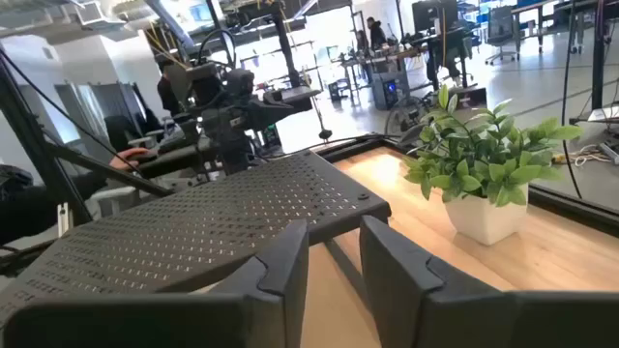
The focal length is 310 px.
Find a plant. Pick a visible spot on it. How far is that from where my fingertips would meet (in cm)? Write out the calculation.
Where the fingertips would meet: at (339, 229), depth ≈ 10.9 cm
Plant: at (482, 158), depth ≈ 32.6 cm
Ahead = object depth - fingertip depth = 32.6 - 10.9 = 21.7 cm
Right of the fingertips ≈ 17.1 cm
Down from the fingertips ≈ -3.8 cm
Straight-line distance = √(ahead² + right² + down²) = √(21.7² + 17.1² + (-3.8)²) = 27.9 cm
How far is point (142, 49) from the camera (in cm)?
459.8
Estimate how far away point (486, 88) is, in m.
4.498
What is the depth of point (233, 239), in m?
0.241
